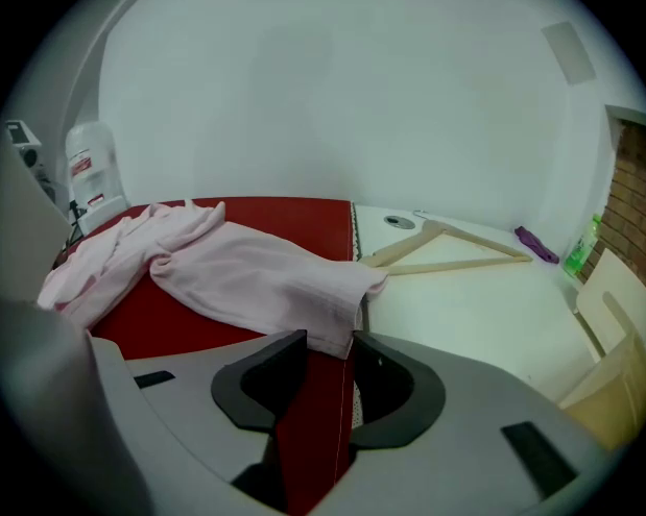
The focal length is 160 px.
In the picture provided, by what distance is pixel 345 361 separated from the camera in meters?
0.099

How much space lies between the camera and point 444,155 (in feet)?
0.985

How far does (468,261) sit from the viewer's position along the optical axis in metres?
0.183

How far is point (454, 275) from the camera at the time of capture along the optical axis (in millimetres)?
165

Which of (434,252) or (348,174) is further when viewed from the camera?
(348,174)

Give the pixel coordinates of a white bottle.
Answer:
[91, 169]

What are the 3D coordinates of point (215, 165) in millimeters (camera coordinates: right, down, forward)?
(-348, -297, 409)

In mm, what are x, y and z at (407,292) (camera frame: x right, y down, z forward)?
(86, 35, 147)

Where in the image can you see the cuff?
(337, 304)

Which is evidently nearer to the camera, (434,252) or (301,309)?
(301,309)

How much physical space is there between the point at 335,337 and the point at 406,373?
0.063 meters

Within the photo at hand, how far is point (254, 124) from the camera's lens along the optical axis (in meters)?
0.334

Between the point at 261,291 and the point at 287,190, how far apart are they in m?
0.373

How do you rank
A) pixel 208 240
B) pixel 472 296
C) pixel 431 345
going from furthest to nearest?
pixel 208 240 > pixel 472 296 > pixel 431 345

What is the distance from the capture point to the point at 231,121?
330mm

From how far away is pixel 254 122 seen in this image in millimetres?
331

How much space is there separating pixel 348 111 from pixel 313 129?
96 mm

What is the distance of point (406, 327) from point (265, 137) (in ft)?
1.658

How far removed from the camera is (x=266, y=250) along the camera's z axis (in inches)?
6.54
